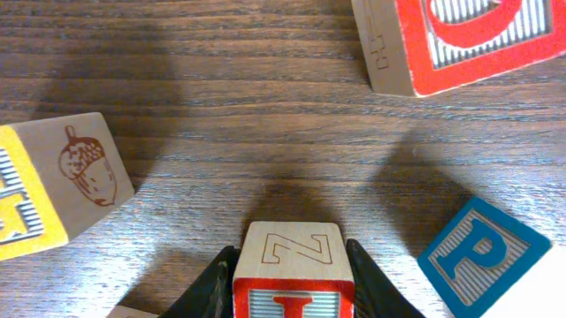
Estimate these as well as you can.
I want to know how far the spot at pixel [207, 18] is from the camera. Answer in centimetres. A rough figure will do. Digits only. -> 9
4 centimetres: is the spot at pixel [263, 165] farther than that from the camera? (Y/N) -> Y
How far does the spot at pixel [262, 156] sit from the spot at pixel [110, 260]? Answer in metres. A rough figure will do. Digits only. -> 0.07
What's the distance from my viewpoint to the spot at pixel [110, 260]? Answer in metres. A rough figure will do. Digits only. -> 0.11
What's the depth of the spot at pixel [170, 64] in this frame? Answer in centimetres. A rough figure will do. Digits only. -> 9
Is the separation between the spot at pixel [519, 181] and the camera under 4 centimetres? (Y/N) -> N
